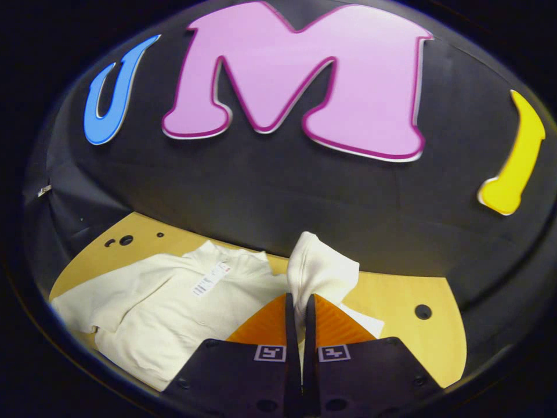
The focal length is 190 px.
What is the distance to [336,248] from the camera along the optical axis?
14.19 inches

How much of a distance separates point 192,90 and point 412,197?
0.378m

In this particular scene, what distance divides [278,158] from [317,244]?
14.6 centimetres

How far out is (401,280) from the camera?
0.360m

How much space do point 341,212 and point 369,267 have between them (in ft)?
0.671

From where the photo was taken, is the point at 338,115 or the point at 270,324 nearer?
the point at 270,324

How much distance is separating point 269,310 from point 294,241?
0.271m

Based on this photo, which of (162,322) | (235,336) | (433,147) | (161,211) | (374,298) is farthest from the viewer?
(161,211)

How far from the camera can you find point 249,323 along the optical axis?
3.57 inches

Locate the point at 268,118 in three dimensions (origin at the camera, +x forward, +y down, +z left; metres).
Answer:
(0.212, -0.131, 0.015)

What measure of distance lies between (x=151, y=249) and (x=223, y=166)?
0.378m

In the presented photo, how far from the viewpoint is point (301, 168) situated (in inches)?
10.01

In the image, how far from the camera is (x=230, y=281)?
361mm

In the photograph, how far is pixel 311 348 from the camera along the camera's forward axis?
0.213 feet

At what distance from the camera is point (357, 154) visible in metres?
0.216

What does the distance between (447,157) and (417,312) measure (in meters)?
0.369

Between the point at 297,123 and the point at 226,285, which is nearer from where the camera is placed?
the point at 297,123

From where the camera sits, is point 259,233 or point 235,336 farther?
point 259,233

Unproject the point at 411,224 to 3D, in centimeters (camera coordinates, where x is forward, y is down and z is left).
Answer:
(26.5, 2.9, -23.1)

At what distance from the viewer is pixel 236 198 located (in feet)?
1.081

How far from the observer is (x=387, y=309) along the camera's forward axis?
29.3 cm

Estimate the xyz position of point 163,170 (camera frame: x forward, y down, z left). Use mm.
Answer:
(324, -91, 239)

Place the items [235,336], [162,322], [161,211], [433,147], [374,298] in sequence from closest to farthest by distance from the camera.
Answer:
[235,336] → [433,147] → [162,322] → [374,298] → [161,211]
